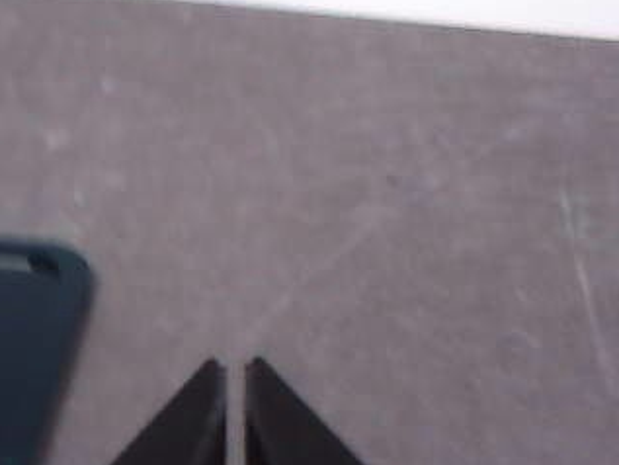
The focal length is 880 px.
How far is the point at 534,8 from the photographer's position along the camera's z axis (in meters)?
0.71

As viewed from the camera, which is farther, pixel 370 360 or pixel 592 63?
pixel 592 63

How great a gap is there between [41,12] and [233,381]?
41.8cm

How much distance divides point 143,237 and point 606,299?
0.21 meters

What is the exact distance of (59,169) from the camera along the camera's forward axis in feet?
1.45

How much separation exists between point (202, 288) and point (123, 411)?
0.262ft

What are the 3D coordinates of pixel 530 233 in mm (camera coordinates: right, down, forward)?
(110, 0, 454)

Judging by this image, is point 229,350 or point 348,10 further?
point 348,10

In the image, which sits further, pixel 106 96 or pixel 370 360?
pixel 106 96

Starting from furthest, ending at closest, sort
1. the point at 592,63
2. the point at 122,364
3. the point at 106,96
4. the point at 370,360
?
1. the point at 592,63
2. the point at 106,96
3. the point at 370,360
4. the point at 122,364

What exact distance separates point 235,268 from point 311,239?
0.153ft

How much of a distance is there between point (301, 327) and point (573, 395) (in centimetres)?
10.6

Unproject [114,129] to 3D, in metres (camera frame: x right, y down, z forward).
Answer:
(-0.110, -0.058, 0.488)

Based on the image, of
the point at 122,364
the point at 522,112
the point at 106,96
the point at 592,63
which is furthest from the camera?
the point at 592,63

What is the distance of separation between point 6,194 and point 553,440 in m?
0.26

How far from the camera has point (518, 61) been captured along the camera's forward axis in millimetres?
676

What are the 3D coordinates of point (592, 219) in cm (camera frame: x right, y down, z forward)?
(14.6, -0.7, 47.6)

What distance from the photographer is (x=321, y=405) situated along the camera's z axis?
32.6cm

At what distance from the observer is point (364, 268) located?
0.41m

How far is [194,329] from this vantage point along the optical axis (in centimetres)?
35.2

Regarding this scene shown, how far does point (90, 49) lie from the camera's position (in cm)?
59.0

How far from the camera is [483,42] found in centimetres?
70.7

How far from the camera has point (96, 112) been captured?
0.51 m
